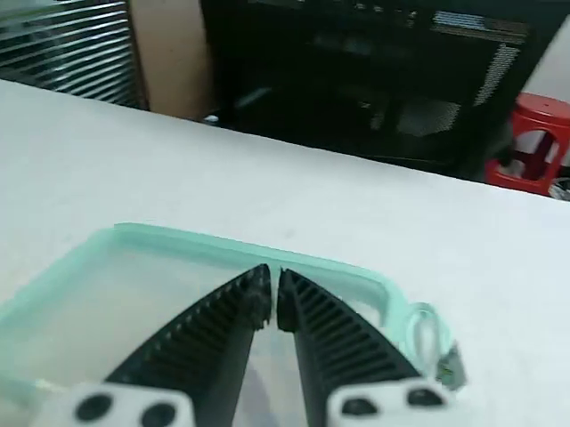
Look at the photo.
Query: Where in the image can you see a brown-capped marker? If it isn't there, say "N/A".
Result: N/A
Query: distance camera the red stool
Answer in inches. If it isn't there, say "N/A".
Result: 63.7 inches
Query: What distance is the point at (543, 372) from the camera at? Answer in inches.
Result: 10.3 inches
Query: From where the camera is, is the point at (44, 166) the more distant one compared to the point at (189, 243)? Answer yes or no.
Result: Yes
